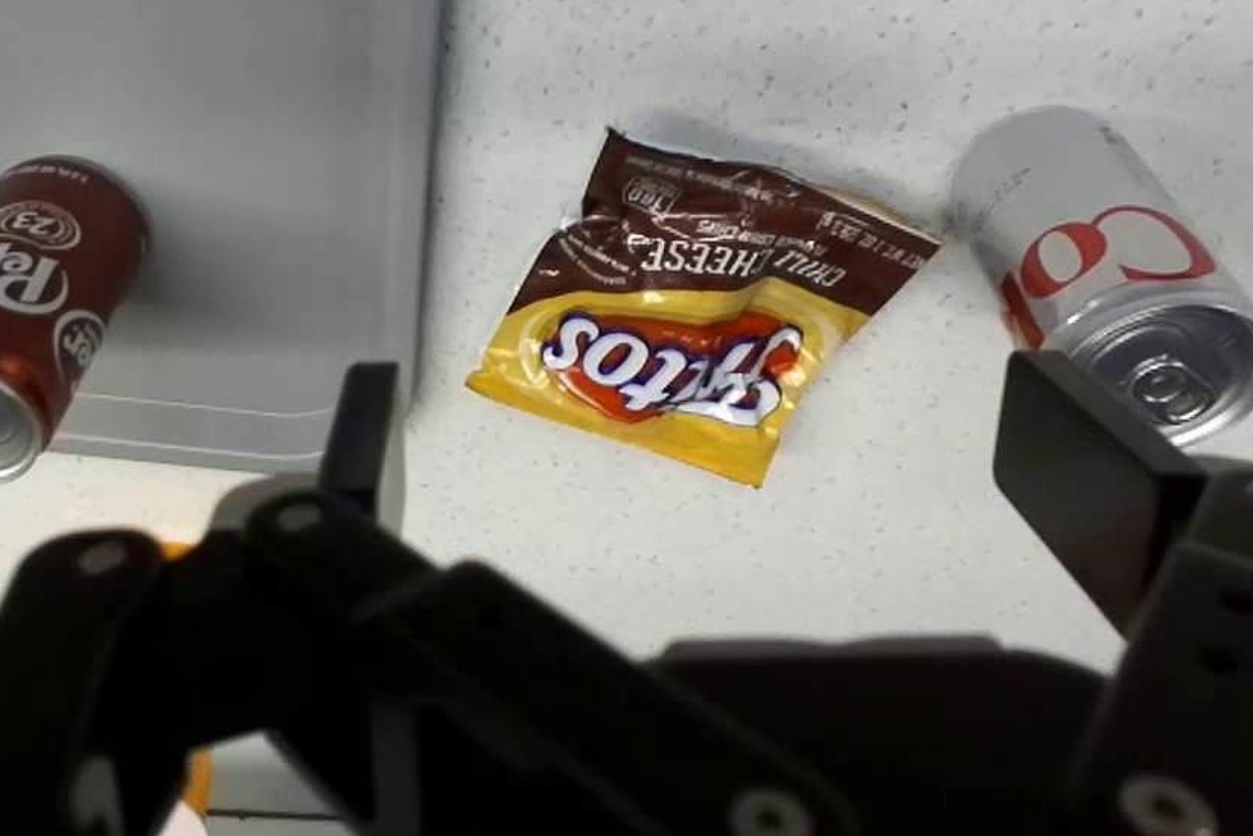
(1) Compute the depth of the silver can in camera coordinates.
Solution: Looks like 293 mm.
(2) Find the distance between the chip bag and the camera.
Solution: Approximately 375 mm.
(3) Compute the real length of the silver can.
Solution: It measures roughly 114 mm.
